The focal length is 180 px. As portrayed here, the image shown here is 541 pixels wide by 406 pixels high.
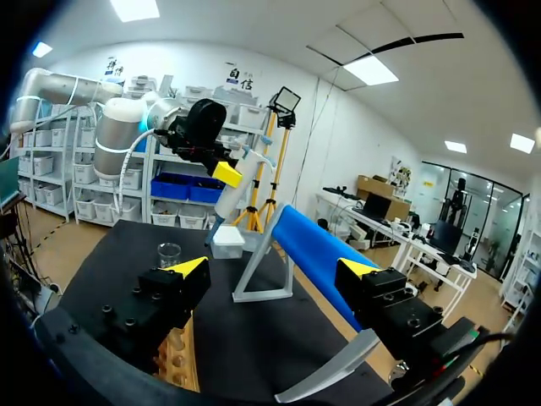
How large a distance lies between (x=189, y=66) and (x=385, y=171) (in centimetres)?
424.0

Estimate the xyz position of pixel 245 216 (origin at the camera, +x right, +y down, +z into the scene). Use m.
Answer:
(-0.323, 0.202, 1.984)

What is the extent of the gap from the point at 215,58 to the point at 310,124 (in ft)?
5.659

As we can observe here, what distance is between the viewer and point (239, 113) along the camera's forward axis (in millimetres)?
1677

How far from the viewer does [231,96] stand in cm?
201.9

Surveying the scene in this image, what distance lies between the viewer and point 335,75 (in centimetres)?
217.9

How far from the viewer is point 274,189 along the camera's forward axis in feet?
6.908

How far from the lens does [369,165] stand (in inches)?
127.93

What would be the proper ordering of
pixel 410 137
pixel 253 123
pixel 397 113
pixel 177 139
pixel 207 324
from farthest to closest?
pixel 410 137 > pixel 397 113 > pixel 253 123 > pixel 207 324 > pixel 177 139

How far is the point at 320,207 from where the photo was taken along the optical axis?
289.9 centimetres

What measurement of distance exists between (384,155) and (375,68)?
227.1 cm

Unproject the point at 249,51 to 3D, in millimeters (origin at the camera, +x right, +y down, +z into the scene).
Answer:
(-350, -2097, 1890)

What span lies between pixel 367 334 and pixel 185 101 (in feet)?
6.756

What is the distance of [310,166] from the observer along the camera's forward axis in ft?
8.968

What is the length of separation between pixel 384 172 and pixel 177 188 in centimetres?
399.7

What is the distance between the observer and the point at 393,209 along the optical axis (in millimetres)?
2621

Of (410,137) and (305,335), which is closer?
(305,335)

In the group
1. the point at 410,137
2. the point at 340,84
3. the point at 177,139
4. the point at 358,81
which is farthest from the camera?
the point at 410,137

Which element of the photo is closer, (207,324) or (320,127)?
(207,324)

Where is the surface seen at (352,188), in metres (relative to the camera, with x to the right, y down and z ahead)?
(1.523, -0.192, 3.222)

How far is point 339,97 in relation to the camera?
2.600m

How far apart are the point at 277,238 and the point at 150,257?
0.423 m

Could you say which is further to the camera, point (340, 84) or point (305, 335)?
point (340, 84)
